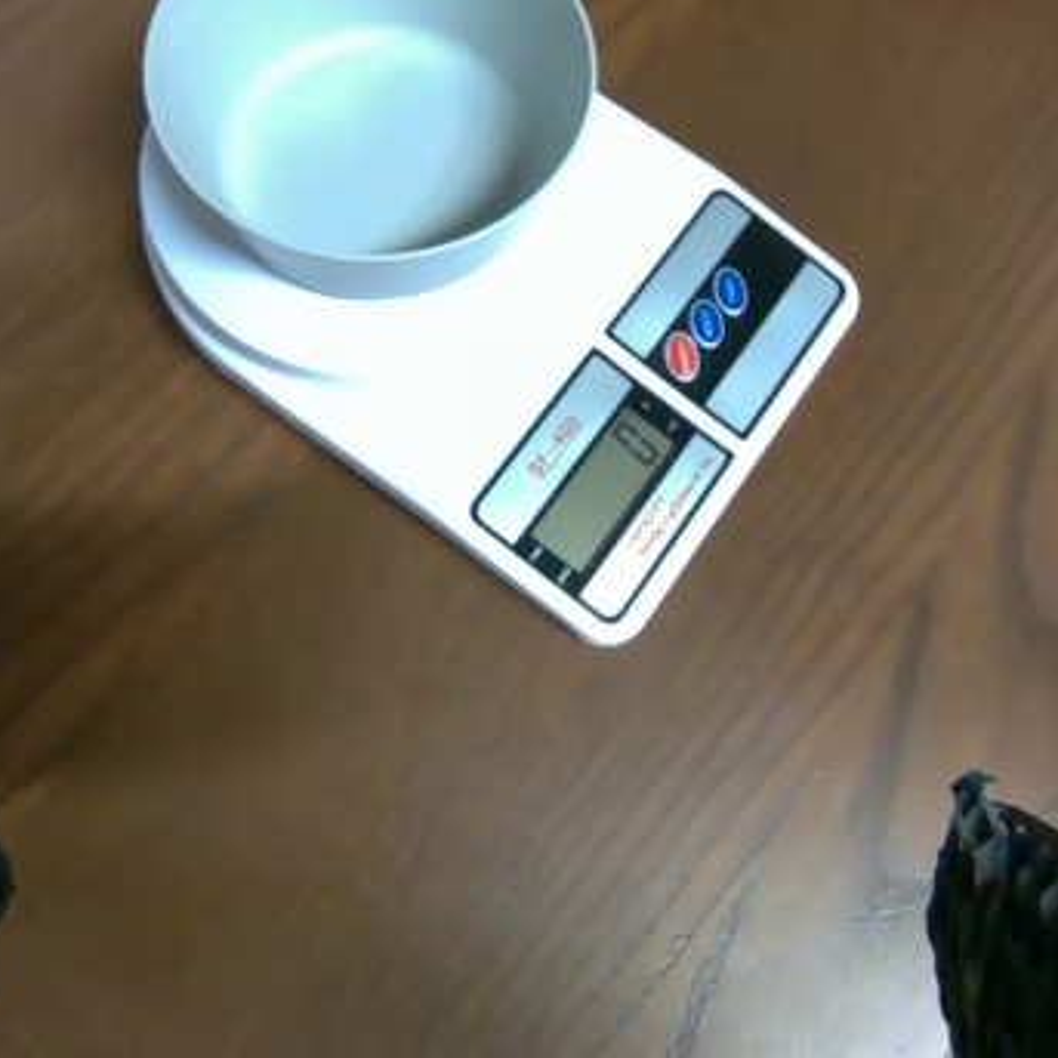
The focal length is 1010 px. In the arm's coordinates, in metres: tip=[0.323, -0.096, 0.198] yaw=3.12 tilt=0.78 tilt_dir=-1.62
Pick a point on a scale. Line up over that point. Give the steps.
Scale: pixel (553, 399)
Spot straight below the gripper: (448, 840)
Offset right in the image ≈ 0.030 m
Offset up in the image ≈ 0.129 m
Image right, in the arm's axes = (cos(yaw), sin(yaw)) = (cos(3.12), sin(3.12)) = (-1.000, 0.022)
Image up, in the arm's axes = (-sin(yaw), cos(yaw)) = (-0.022, -1.000)
Move = offset right × image right + offset up × image up = 0.030 × (-1.000, 0.022) + 0.129 × (-0.022, -1.000) = (-0.033, -0.128) m
Goal = tip + move = (0.323, -0.096) + (-0.033, -0.128) = (0.290, -0.224) m
Length of the move = √((-0.033)² + (-0.128)²) = 0.132 m
Lined up already (within 0.02 m)? 0.132 ≥ 0.02, so no
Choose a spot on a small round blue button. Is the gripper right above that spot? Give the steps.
Small round blue button: pixel (732, 291)
Spot straight below the gripper: (448, 840)
Offset right in the image ≈ 0.089 m
Offset up in the image ≈ 0.169 m
Image right, in the arm's axes = (cos(yaw), sin(yaw)) = (cos(3.12), sin(3.12)) = (-1.000, 0.022)
Image up, in the arm's axes = (-sin(yaw), cos(yaw)) = (-0.022, -1.000)
Move = offset right × image right + offset up × image up = 0.089 × (-1.000, 0.022) + 0.169 × (-0.022, -1.000) = (-0.093, -0.167) m
Goal = tip + move = (0.323, -0.096) + (-0.093, -0.167) = (0.230, -0.263) m
Length of the move = √((-0.093)² + (-0.167)²) = 0.191 m
Lined up (within 0.02 m)? 0.191 ≥ 0.02, so no
